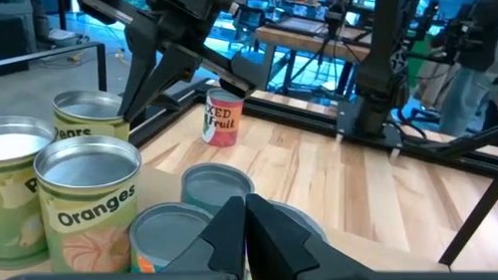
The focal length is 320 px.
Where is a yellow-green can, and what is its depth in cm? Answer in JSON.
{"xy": [87, 165], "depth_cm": 21.7}
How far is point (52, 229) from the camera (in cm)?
21.0
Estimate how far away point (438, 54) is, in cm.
177.7
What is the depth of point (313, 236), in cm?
7.5
